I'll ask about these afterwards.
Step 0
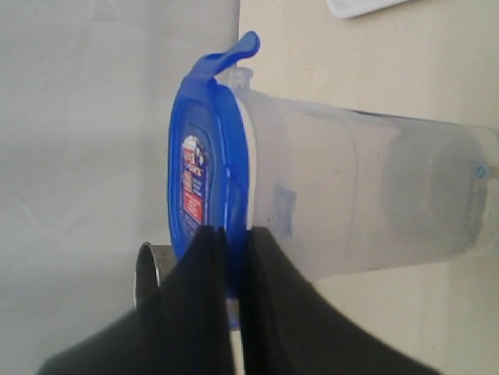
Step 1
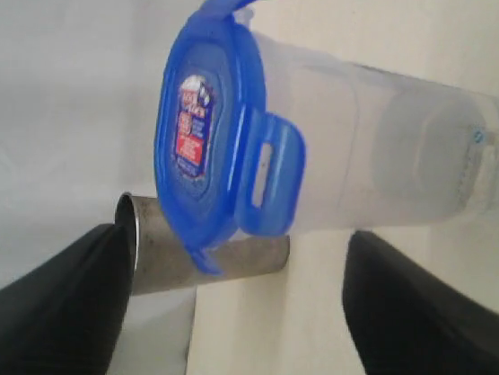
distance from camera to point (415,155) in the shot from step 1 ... 16.8 cm
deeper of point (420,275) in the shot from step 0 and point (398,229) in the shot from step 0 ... Point (420,275) in the shot from step 0
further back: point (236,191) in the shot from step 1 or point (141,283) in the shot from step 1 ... Point (141,283) in the shot from step 1
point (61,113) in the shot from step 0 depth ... 49.7 cm
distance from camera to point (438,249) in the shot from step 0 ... 18.8 cm
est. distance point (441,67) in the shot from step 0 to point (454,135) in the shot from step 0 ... 11.0 cm
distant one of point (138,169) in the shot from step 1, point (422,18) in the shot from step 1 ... Point (138,169) in the shot from step 1
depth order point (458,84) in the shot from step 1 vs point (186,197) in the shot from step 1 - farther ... Point (458,84) in the shot from step 1
